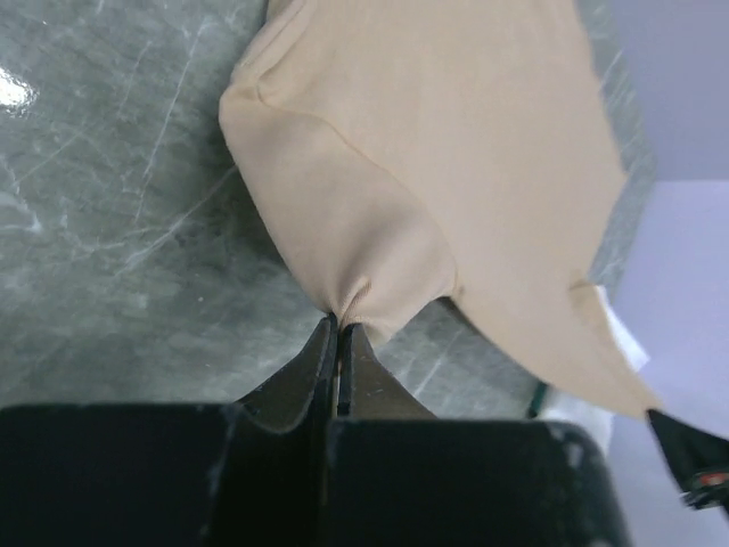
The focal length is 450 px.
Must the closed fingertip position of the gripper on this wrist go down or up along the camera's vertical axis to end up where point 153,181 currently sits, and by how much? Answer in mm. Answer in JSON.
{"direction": "up", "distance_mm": 70}

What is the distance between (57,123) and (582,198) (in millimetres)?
612

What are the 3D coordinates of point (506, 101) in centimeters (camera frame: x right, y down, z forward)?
(14.8, -18.0, 45.6)

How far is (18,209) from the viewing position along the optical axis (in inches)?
8.21

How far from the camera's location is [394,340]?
1.348 ft

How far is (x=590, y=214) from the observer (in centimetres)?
64.9

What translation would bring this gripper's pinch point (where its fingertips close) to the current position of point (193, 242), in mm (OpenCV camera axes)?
(-97, -38, 119)

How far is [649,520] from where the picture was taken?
2.321ft

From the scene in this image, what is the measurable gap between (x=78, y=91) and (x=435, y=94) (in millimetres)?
269

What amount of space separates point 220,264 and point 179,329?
0.154 ft

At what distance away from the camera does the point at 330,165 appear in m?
0.28

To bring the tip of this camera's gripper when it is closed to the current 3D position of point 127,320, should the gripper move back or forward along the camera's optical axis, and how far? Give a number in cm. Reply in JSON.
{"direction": "forward", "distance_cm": 10.1}

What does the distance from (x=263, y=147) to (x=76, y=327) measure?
5.50 inches

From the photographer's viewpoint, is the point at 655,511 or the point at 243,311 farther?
the point at 655,511

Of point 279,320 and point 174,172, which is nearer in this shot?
point 174,172

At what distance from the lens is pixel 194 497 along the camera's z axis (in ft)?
0.10

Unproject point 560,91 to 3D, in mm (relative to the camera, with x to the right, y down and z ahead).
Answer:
(238, -222, 532)

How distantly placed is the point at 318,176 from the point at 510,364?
417 millimetres

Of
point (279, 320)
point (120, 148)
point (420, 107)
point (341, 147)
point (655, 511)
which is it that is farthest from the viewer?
point (655, 511)

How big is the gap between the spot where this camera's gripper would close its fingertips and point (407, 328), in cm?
27.7

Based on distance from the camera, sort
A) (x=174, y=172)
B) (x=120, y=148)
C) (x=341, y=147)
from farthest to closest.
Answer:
(x=341, y=147), (x=174, y=172), (x=120, y=148)

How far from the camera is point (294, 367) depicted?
101mm

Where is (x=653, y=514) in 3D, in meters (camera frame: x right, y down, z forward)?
(0.466, 0.382, 0.707)

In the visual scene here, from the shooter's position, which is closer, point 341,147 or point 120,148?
point 120,148

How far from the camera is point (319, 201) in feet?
0.88

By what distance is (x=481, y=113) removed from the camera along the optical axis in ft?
1.41

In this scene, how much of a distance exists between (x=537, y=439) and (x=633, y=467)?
898mm
